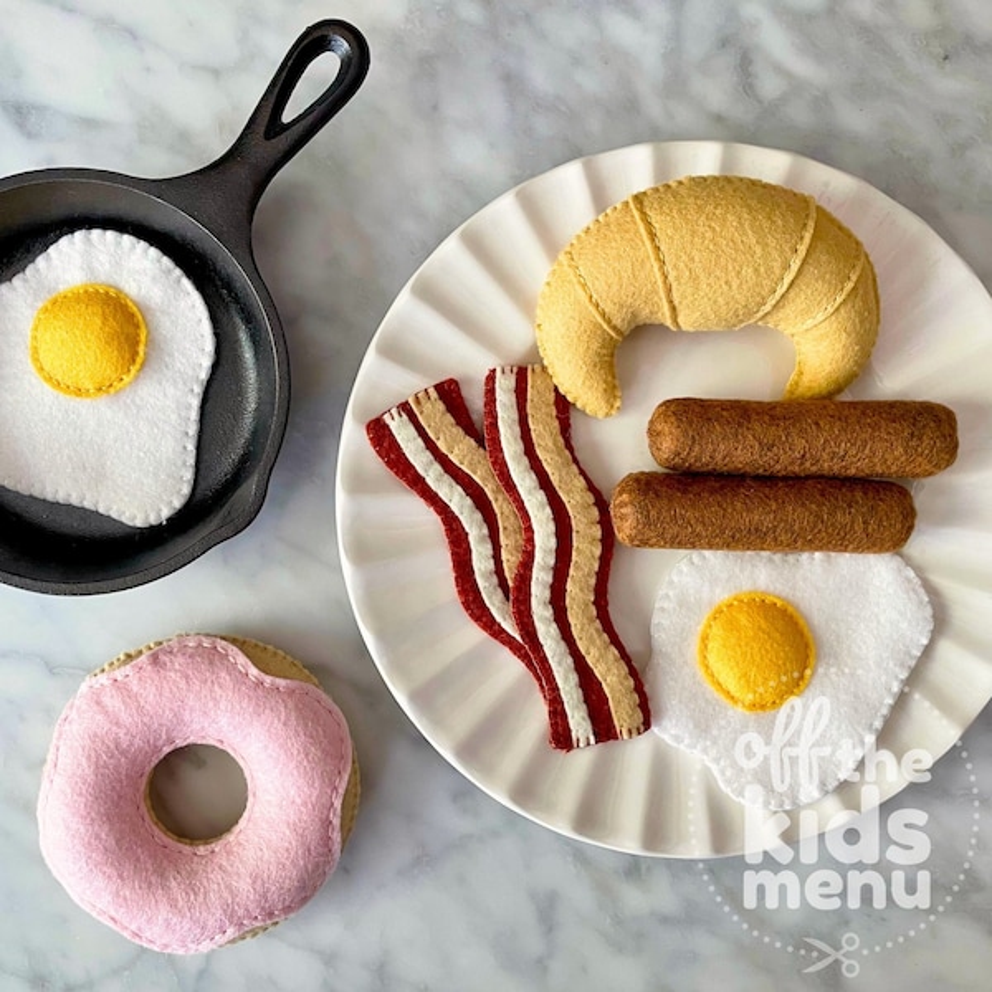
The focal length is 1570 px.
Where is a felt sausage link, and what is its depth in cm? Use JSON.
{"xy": [804, 438], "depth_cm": 48.5}
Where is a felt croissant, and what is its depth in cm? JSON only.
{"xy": [708, 285], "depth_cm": 47.8}
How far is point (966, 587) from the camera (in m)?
0.51
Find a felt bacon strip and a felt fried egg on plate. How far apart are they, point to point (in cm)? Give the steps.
Felt bacon strip: at (561, 558), depth: about 50.1 cm
Felt fried egg on plate: at (782, 663), depth: about 49.7 cm
Offset across the image: about 7.7 cm
Depth offset = 50.1 - 49.7 = 0.4 cm
Straight-line distance = sqrt(offset across the image^2 + depth offset^2) = sqrt(7.7^2 + 0.4^2) = 7.7 cm
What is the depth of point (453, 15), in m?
0.54
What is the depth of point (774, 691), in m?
0.50
